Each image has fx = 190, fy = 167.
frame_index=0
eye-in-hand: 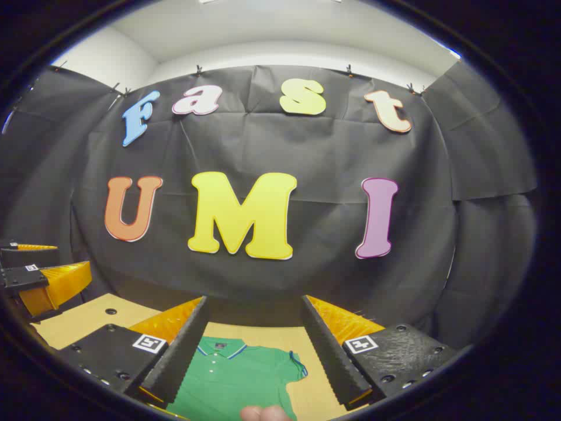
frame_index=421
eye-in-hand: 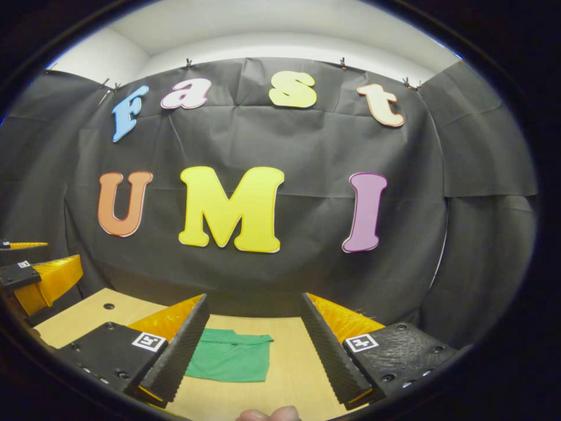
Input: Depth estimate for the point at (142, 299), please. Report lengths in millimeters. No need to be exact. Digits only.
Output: 559
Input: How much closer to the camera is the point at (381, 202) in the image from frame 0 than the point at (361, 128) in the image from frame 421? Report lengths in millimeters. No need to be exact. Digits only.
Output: 93
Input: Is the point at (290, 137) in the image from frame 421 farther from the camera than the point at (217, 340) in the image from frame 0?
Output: Yes.
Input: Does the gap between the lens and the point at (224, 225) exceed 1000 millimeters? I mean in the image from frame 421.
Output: No.
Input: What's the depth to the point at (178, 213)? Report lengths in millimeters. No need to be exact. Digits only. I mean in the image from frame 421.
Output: 578
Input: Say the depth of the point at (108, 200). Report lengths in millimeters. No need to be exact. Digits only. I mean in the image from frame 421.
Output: 529
